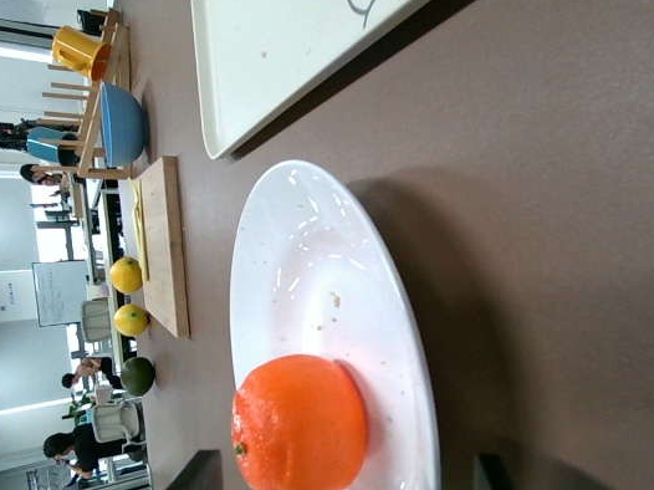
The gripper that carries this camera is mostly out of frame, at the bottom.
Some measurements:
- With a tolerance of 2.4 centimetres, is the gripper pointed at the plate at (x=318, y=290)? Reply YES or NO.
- NO
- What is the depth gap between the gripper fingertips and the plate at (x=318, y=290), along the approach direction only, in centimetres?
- 12 centimetres
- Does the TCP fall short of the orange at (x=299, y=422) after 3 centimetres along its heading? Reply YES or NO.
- YES
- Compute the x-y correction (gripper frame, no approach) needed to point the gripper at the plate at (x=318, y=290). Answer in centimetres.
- left: 3 centimetres; up: 5 centimetres
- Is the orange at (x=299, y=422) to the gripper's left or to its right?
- left
